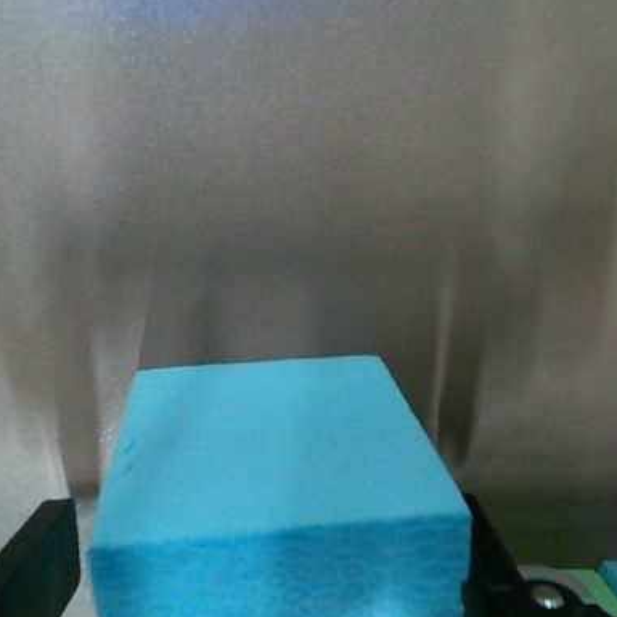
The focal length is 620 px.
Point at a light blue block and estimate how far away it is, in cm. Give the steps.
Location: (275, 490)
Edge pixels: (97, 508), (466, 508)
Span in the image = 466 − 97 = 369 px
Real span ≈ 6.1 cm
Distance = focal length × real span ÷ span in the image = 620 × 6.1 ÷ 369 = 10.2 cm
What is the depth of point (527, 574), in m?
0.174
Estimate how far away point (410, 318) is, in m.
0.152
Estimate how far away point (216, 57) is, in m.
0.130
